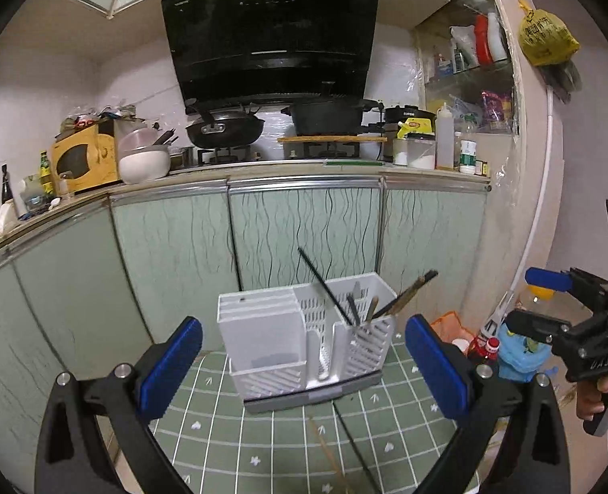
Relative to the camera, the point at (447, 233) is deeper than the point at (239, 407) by 410 mm.
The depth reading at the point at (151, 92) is 977 mm.
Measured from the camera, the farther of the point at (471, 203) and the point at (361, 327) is the point at (471, 203).
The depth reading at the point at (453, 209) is 710 mm.
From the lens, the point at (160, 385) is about 65 mm away.
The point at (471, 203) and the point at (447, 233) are 148 mm apart.
